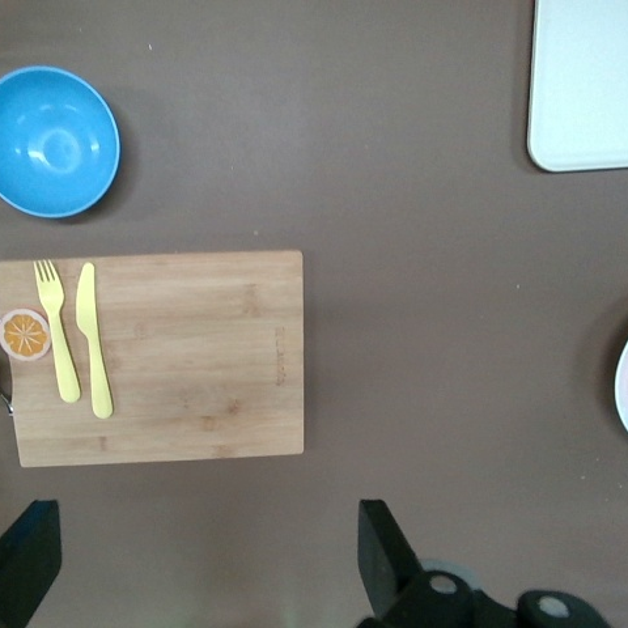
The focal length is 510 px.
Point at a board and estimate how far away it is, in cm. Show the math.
Pixel: (200, 355)
Endpoints: (9, 364), (303, 351)
Span in pixels = sqrt((303 - 9)**2 + (364 - 351)**2) = 294 px
True span ~ 32.7 cm
Depth = focal length * true span / span in pixels = 510 * 32.7 / 294 = 56.7 cm
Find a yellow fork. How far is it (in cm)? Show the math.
Pixel: (56, 331)
Endpoints: (44, 260), (73, 401)
Span in pixels = sqrt((73 - 44)**2 + (401 - 260)**2) = 144 px
True span ~ 15.9 cm
Depth = focal length * true span / span in pixels = 510 * 15.9 / 144 = 56.3 cm
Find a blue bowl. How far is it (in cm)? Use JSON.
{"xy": [45, 143], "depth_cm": 50.8}
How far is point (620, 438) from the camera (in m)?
0.63
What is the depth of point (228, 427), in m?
0.59
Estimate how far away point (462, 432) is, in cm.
61.5
